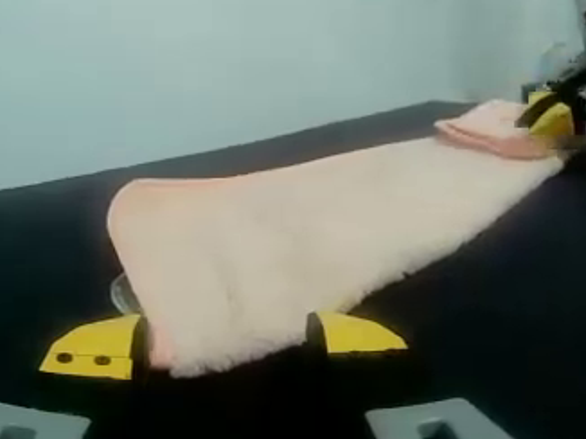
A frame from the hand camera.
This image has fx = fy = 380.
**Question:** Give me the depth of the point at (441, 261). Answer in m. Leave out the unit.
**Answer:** 0.185

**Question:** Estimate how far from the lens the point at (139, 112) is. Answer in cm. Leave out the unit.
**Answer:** 48.2

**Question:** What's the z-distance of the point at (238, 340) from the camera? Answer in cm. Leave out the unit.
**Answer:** 13.8

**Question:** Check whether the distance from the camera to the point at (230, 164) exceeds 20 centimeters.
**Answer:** Yes.

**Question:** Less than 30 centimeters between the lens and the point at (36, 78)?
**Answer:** No.

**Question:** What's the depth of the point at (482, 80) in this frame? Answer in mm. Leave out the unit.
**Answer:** 1048

